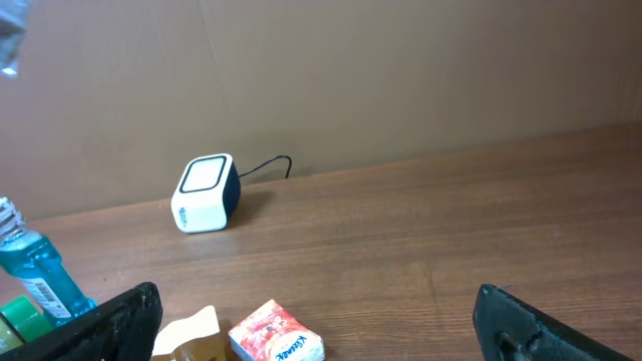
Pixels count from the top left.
The side-to-side move that centers the gripper on the blue liquid bottle is 274 millimeters to the left.
The side-to-side move that centers the gripper on the green-lidded jar at pixel (x=25, y=325) is 296 millimeters to the left.
The side-to-side move that centers the gripper on the white barcode scanner is 175 millimeters to the left.
